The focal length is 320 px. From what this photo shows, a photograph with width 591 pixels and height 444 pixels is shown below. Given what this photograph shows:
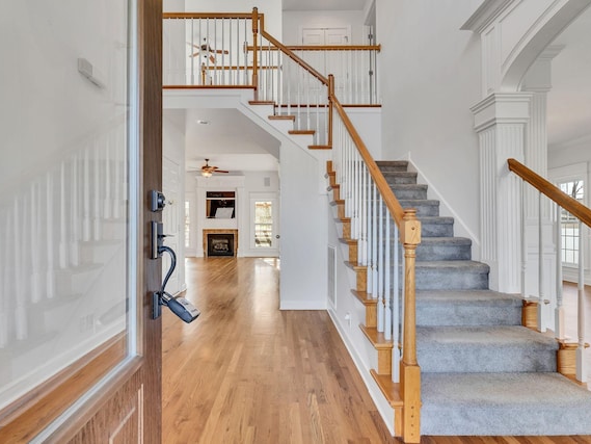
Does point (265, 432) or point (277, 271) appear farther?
point (277, 271)

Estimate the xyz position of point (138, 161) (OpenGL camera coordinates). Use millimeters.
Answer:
(-365, 140, -745)

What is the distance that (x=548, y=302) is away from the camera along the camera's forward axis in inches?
86.2

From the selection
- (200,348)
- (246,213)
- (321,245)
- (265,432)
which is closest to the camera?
(265,432)

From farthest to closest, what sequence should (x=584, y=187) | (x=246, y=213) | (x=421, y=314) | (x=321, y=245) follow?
1. (x=246, y=213)
2. (x=584, y=187)
3. (x=321, y=245)
4. (x=421, y=314)

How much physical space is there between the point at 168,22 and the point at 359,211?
3.96 meters

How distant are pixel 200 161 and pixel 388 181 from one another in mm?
6839

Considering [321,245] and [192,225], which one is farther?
[192,225]

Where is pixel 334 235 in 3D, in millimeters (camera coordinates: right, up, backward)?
(441, -151, -3662)

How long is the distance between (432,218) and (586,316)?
245cm

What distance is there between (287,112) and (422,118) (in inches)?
68.5

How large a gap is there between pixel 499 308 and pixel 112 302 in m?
2.42

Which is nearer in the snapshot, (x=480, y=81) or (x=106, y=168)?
(x=106, y=168)

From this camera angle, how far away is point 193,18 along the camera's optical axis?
4.12 metres

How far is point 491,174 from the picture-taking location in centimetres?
244

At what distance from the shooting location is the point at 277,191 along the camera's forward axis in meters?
10.8

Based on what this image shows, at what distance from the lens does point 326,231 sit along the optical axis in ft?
13.4

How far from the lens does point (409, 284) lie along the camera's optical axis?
1676 millimetres

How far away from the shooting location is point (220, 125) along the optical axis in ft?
15.3

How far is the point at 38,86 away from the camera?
670 millimetres

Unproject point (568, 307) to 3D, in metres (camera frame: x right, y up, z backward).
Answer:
(3.42, -1.07, -4.17)

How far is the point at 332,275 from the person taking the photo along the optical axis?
3.73 m

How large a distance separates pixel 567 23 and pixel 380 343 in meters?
2.22
